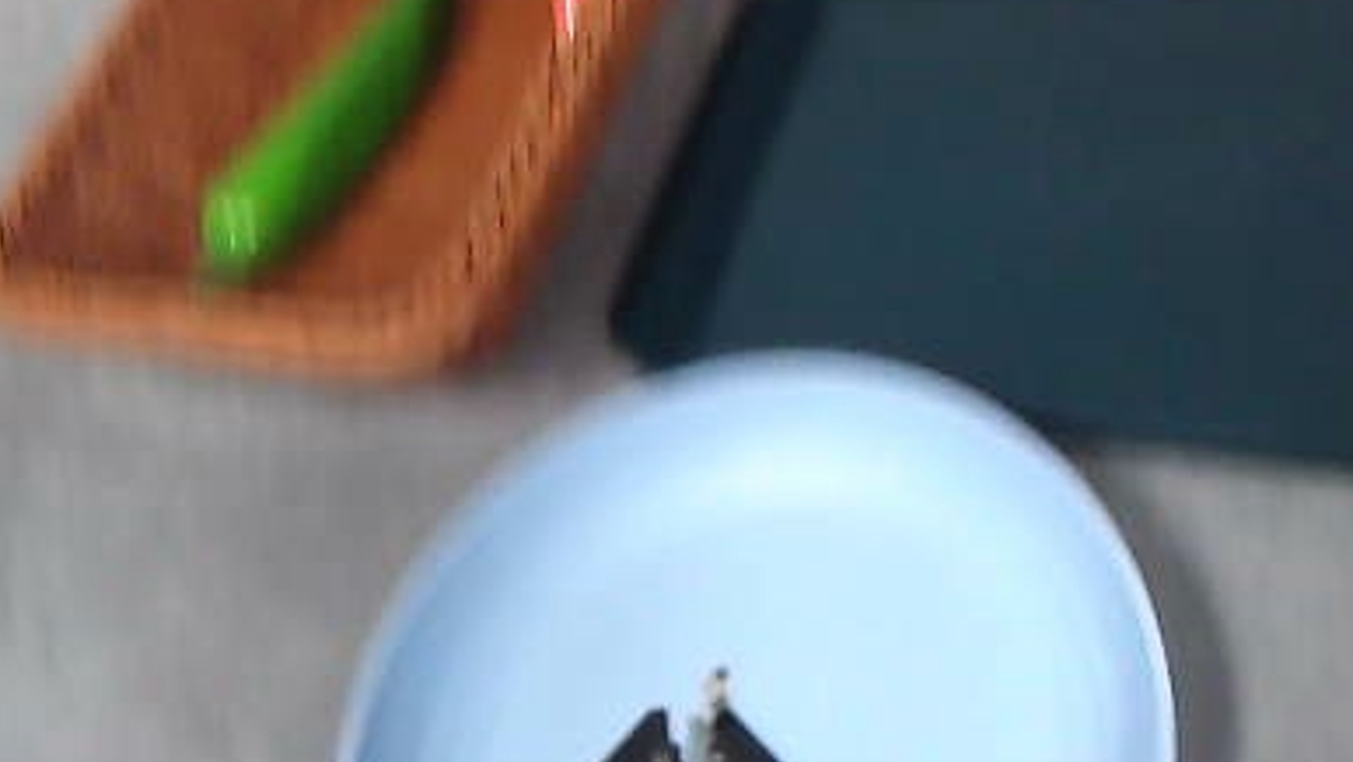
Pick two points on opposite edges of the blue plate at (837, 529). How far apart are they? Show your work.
Real span ≈ 19.7 cm
Edge pixels: (369, 653), (1168, 700)
Span in the image = √((1168 − 369)² + (700 − 653)²) = 800 px
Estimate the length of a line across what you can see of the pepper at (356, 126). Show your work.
Real span ≈ 3.0 cm
Edge pixels: (308, 87), (384, 149)
Span in the image = √((384 − 308)² + (149 − 87)²) = 98 px
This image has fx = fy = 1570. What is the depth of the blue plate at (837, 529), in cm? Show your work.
Depth = focal length × real span / span in the image = 1570 × 19.7 / 800 = 38.7 cm
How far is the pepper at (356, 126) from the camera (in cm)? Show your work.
Depth = focal length × real span / span in the image = 1570 × 3.0 / 98 = 48.1 cm
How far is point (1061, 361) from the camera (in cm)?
39.8
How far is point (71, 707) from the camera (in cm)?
46.9
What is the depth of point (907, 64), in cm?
46.6
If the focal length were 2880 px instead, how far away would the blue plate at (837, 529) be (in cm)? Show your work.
Depth = focal length × real span / span in the image = 2880 × 19.7 / 800 = 70.9 cm
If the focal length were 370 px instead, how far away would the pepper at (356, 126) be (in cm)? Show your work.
Depth = focal length × real span / span in the image = 370 × 3.0 / 98 = 11.3 cm
